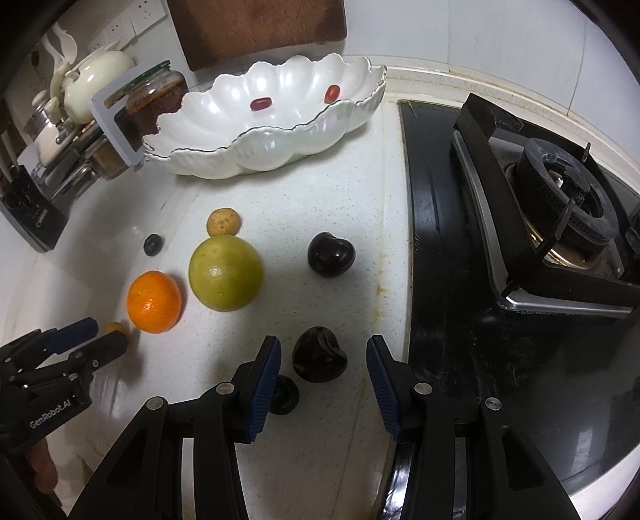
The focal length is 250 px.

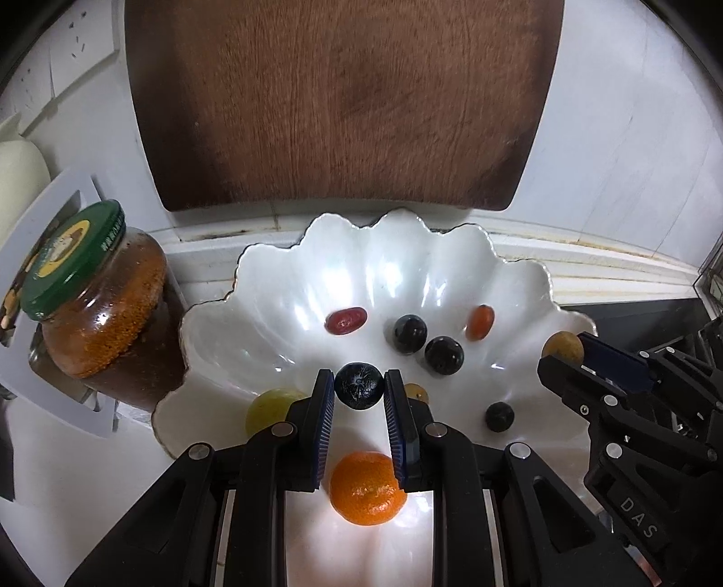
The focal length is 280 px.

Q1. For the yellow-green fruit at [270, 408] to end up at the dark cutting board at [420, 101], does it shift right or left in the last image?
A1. right

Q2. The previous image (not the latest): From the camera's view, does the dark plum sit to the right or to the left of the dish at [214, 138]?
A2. right

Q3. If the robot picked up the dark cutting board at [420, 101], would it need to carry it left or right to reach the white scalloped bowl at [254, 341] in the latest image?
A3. left

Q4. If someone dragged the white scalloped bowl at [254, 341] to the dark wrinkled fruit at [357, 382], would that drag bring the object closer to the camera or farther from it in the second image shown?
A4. closer

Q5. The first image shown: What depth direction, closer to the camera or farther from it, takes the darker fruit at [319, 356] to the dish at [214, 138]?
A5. farther

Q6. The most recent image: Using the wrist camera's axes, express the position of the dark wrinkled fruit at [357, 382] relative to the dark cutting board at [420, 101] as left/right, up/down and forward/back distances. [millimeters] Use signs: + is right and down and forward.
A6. -36, +151, -8

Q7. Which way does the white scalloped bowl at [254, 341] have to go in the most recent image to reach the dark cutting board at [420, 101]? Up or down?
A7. up

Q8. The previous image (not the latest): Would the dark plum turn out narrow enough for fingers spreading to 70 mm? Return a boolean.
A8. True

